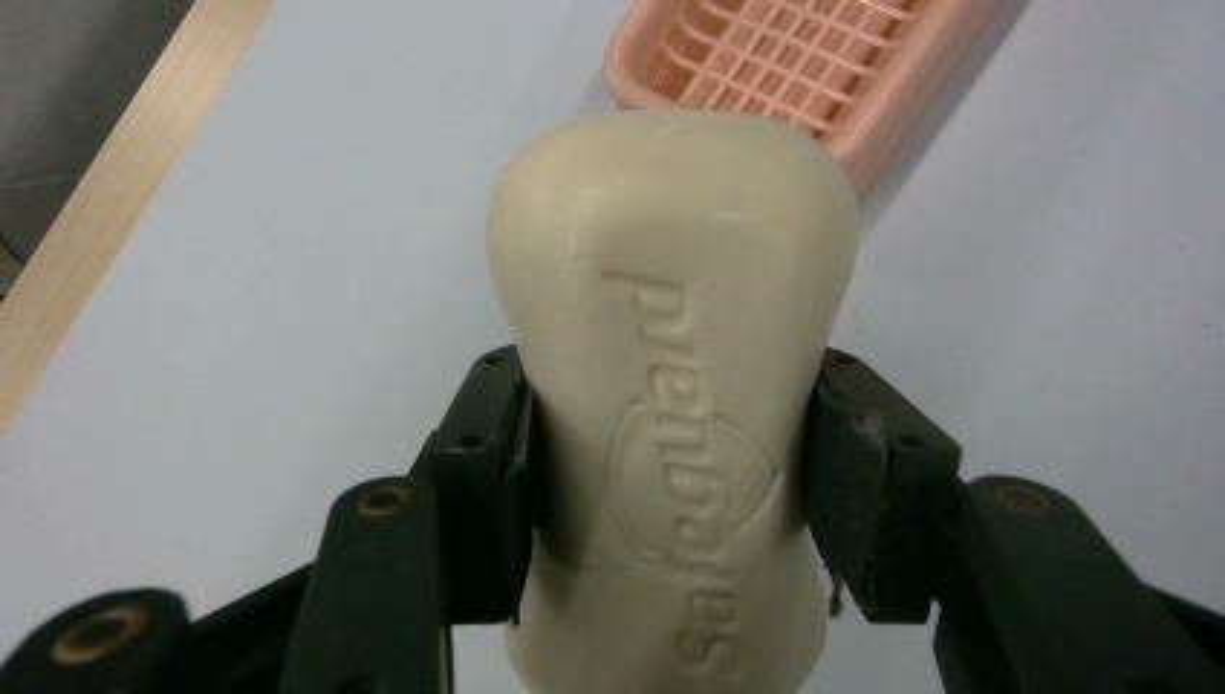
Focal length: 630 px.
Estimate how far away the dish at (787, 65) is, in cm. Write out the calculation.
True size ≈ 9.3 cm
Edge pixels: (616, 98), (934, 98)
Apparent size = 934 - 616 = 318 px
Depth = focal length * true size / apparent size = 630 * 9.3 / 318 = 18.4 cm
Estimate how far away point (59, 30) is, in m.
1.501
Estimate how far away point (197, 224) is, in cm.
28.6
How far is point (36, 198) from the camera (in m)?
1.440
